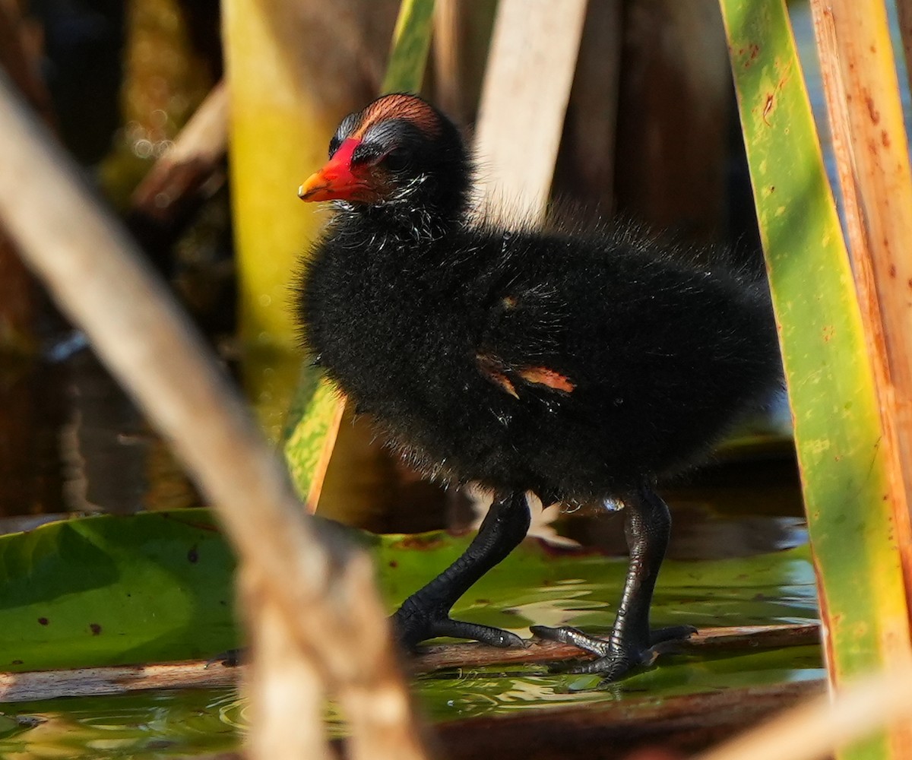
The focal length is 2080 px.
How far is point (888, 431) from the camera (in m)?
0.34
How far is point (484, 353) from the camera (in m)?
0.39
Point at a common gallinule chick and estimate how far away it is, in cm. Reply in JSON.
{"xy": [523, 359], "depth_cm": 38.7}
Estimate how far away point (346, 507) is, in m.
0.55
